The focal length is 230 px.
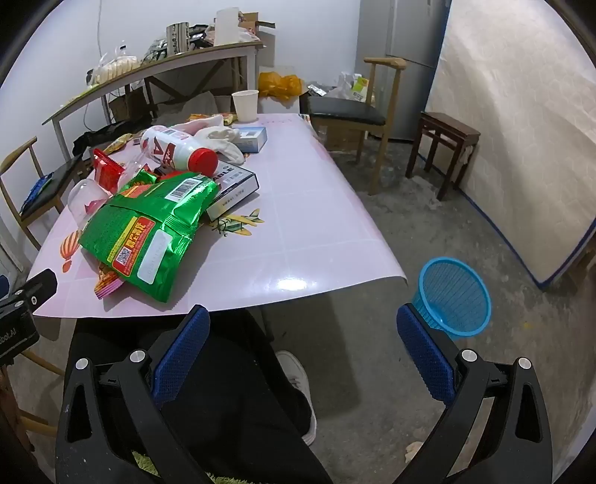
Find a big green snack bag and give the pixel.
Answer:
(148, 238)

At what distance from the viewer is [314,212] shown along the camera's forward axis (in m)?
0.277

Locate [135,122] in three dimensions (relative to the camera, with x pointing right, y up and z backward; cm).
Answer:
(-94.2, 68.2, -88.2)

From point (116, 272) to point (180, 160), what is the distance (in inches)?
6.49

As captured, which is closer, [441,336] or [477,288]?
[441,336]

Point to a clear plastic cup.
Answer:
(84, 201)

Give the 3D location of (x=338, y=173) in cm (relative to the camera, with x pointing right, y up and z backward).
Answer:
(5.5, 11.5, -35.6)

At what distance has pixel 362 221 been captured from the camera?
0.884 ft

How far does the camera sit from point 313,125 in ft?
2.744

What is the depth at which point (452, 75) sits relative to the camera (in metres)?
0.973

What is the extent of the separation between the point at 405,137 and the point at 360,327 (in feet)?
5.461

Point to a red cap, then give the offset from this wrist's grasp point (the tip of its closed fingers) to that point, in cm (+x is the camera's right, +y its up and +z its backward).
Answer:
(203,162), offset (-12.6, 14.0, -12.5)

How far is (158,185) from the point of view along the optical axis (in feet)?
0.723

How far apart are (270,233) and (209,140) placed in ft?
0.703

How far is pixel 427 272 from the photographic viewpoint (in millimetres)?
581

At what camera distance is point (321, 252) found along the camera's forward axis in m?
0.233

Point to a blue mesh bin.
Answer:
(452, 293)

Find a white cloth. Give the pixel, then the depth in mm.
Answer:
[220,137], 340 mm

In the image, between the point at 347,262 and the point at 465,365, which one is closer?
the point at 465,365

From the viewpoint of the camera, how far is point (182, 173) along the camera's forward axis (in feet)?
0.828

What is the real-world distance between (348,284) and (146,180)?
30.4cm

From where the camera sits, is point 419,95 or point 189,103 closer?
point 189,103

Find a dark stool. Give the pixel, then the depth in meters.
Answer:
(452, 125), 0.887 meters
